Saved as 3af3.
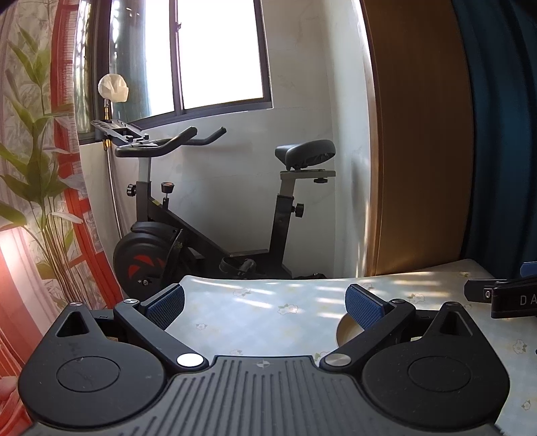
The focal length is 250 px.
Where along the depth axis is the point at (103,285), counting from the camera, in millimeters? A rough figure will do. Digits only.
720
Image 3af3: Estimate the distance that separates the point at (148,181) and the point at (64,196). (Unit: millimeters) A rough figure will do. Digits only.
397
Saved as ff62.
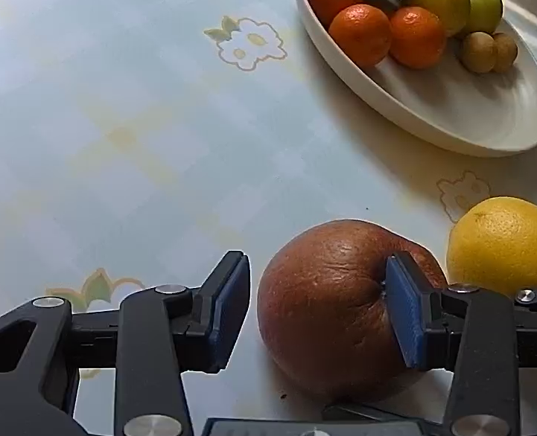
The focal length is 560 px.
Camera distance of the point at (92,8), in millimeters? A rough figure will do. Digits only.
252
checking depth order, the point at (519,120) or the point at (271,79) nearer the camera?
point at (271,79)
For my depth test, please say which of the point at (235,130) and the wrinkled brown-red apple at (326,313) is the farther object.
point at (235,130)
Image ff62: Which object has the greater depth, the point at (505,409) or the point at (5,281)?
point at (5,281)
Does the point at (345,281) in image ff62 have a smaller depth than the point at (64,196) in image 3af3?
Yes
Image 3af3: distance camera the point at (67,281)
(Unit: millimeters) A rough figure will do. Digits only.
560
